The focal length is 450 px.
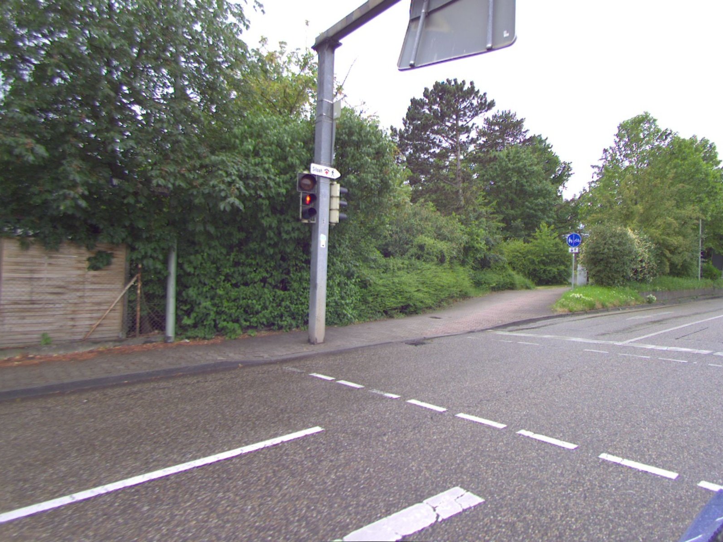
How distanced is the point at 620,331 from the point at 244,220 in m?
9.64

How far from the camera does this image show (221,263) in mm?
9433

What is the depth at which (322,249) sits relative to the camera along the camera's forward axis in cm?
1155

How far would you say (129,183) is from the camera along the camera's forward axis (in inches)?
311

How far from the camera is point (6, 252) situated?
293 inches

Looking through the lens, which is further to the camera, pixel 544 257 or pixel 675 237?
pixel 544 257

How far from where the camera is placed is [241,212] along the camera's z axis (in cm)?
921

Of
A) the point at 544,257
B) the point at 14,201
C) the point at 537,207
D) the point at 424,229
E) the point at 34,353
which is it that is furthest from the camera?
the point at 537,207

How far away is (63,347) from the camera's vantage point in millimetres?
7826

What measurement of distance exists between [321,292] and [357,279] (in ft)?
5.97

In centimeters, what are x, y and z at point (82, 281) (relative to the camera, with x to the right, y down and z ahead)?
(-495, 17, 813)

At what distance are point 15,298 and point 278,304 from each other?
188 inches

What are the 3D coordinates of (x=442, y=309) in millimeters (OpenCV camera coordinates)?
(3033, 1367, 16678)

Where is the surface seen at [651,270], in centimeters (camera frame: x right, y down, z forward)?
(1511, -2, 2293)

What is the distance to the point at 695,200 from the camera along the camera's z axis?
2825 centimetres

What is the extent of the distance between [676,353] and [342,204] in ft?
25.1

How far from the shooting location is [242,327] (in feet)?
32.6

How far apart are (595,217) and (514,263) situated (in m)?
12.1

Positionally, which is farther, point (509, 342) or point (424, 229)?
point (424, 229)

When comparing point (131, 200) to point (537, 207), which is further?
point (537, 207)

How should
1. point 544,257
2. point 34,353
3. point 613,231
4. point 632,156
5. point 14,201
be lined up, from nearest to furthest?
point 34,353 < point 14,201 < point 613,231 < point 632,156 < point 544,257

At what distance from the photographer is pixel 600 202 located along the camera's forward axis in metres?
29.7

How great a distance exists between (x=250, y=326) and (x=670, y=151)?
28.6m
